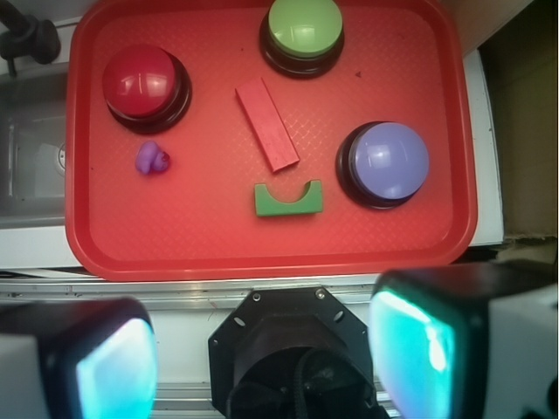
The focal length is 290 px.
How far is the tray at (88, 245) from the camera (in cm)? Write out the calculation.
Physical span ≈ 40.8 cm
Edges: (66, 140), (472, 140)
Span in pixels = 472 - 66 = 406 px
Distance from the camera = focal length * physical span / span in pixels = 290 * 40.8 / 406 = 29.1 cm
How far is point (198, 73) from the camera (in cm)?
29.0
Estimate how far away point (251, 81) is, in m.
0.28
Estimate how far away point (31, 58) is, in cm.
28.9
